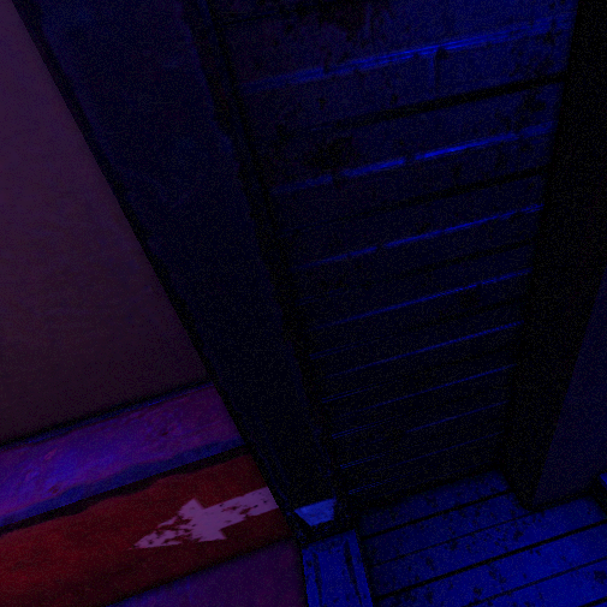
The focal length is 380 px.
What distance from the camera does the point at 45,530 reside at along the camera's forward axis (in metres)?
2.39

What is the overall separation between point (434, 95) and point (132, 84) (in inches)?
38.1

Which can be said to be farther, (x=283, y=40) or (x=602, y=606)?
(x=602, y=606)

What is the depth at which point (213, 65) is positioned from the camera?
975 millimetres

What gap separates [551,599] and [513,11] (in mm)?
3180

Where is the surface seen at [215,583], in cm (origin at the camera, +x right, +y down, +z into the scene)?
(-61, 200, 301)

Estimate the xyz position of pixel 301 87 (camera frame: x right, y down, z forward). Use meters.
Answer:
(-0.01, -0.71, 1.22)

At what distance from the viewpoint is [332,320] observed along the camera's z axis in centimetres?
185

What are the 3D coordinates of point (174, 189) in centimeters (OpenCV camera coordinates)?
(-38, -34, 116)

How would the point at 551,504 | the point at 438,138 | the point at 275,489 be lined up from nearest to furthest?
the point at 438,138
the point at 275,489
the point at 551,504

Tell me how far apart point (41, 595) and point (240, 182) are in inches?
123

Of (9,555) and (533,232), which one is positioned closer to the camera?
(533,232)

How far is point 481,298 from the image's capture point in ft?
6.28

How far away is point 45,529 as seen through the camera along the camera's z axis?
2.38 meters

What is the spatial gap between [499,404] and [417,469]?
0.78 m

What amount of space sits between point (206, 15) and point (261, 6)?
0.84ft

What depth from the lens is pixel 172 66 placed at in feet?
3.17

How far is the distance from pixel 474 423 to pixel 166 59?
2656 mm

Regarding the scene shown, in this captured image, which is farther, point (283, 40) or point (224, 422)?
point (224, 422)

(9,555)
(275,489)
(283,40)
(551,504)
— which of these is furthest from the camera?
(551,504)

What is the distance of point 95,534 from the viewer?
2.52 metres

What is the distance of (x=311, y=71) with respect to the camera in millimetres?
1193

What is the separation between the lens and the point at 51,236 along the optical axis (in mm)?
1971
